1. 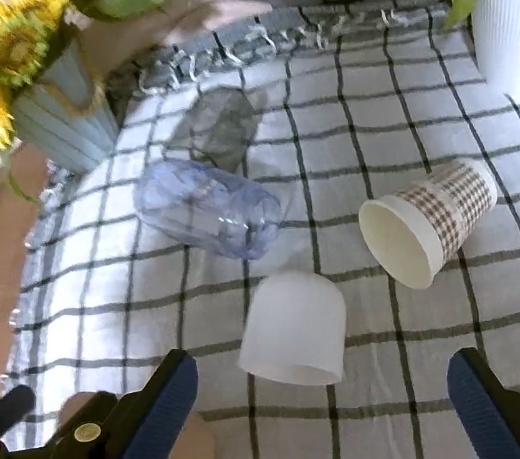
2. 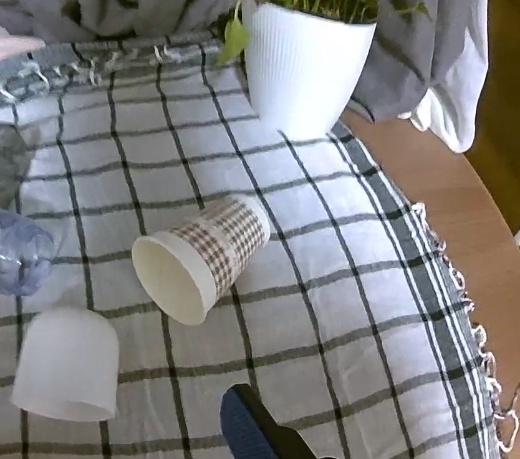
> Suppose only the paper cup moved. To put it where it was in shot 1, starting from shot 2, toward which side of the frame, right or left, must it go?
right
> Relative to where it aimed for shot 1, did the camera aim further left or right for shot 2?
right
